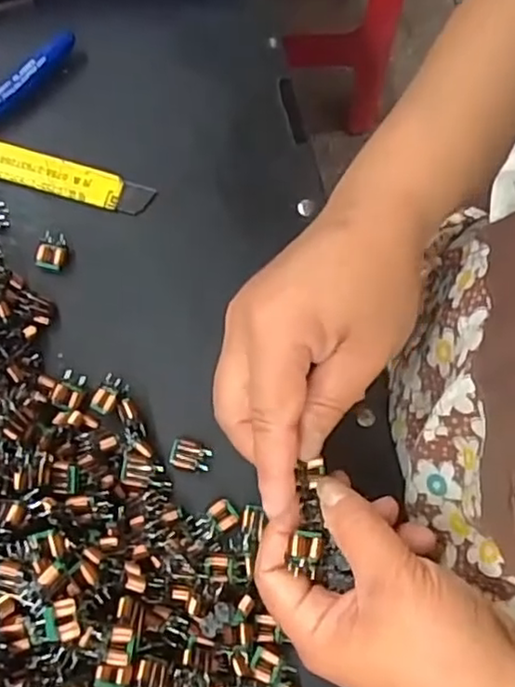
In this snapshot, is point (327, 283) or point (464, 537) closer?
point (327, 283)

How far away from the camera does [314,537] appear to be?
0.28m

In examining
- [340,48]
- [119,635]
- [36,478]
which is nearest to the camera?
[119,635]

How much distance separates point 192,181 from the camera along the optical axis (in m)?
0.38

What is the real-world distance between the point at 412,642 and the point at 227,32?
35.2 cm

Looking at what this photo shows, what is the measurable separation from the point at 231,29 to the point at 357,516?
11.90 inches

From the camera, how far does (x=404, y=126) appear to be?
0.955 ft

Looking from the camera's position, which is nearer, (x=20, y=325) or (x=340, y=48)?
(x=20, y=325)

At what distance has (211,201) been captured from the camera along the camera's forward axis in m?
0.38

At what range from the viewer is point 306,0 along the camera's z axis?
50.58 inches

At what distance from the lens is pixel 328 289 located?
259mm

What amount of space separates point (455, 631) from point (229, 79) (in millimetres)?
323

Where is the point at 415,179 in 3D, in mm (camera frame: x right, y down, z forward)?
(63, -65, 279)

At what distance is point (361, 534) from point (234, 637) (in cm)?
8.6

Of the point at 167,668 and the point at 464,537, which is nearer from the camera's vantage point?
the point at 167,668

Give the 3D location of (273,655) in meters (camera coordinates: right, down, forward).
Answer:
(0.007, 0.145, 0.293)

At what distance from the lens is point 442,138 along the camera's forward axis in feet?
0.92

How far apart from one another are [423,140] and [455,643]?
197 millimetres

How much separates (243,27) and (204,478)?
271 mm

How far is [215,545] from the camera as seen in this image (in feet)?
1.03

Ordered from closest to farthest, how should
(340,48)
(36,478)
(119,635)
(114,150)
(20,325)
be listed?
(119,635), (36,478), (20,325), (114,150), (340,48)

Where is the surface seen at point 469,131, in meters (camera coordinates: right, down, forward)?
(0.085, -0.084, 0.281)

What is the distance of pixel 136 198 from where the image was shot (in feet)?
1.23
